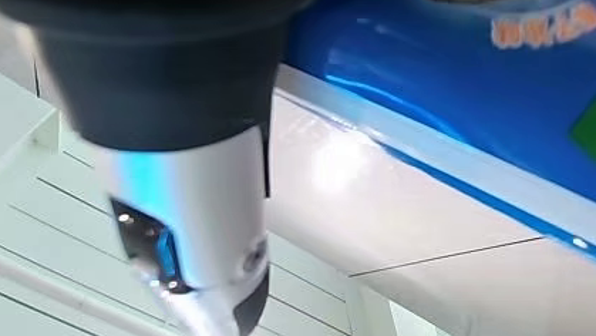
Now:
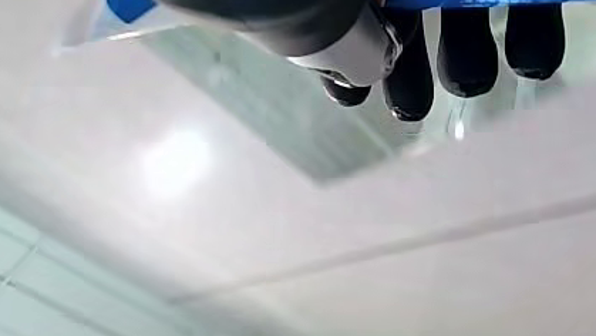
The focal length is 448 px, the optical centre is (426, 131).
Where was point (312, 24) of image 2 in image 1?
on the gripper
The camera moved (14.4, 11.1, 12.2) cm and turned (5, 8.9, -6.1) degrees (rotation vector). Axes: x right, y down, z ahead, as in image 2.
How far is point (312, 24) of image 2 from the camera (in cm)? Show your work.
Match in image 1: it moves with the camera, so can't triangulate
Estimated depth ≈ 7.7 cm
